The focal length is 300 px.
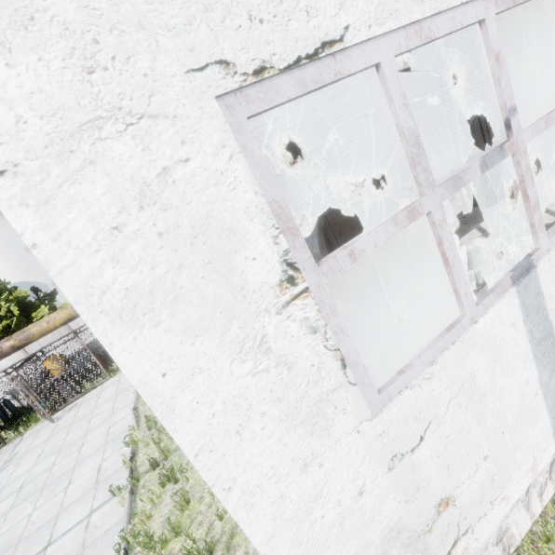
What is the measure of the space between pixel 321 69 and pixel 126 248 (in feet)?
5.60

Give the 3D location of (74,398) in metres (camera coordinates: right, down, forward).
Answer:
(-10.80, 6.42, 15.59)

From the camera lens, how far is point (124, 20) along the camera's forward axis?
1520mm

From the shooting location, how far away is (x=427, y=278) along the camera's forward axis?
9.42m

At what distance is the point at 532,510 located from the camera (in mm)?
3355

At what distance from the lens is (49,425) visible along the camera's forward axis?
1396 cm

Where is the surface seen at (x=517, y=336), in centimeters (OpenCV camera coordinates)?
(245, 61, 304)

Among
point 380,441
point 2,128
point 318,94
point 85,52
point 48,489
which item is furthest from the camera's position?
point 318,94

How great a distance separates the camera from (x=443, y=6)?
239 centimetres

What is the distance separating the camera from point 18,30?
53.4 inches

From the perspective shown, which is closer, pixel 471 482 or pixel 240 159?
pixel 240 159

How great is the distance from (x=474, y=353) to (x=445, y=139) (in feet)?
43.2

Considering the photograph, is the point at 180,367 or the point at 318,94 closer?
the point at 180,367

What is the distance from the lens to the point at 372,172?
9839 millimetres

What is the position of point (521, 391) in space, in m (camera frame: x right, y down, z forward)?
(2.57, 1.21, 3.13)

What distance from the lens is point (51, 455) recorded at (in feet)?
35.7

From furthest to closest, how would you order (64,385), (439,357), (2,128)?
(64,385) → (439,357) → (2,128)

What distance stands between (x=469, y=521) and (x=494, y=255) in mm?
8027

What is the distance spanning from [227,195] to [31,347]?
23.9m

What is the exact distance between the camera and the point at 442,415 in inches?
104

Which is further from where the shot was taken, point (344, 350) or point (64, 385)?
point (64, 385)

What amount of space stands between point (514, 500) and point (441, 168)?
42.9ft

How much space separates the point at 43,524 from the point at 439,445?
10140 mm
